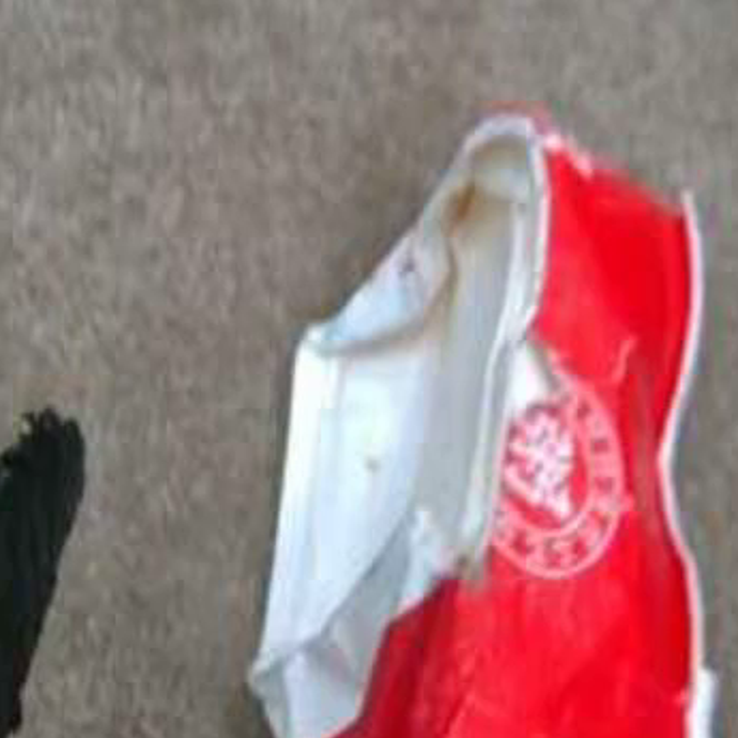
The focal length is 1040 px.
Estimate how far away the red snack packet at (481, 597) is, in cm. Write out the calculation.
True size ≈ 9.5 cm
Opposite edges: (267, 589), (699, 607)
Size in the image = sqrt((699 - 267)^2 + (607 - 589)^2) = 432 px
Depth = focal length * true size / size in the image = 1040 * 9.5 / 432 = 22.9 cm
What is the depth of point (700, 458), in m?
0.272
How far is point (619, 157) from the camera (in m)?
0.295
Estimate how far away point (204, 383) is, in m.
0.241
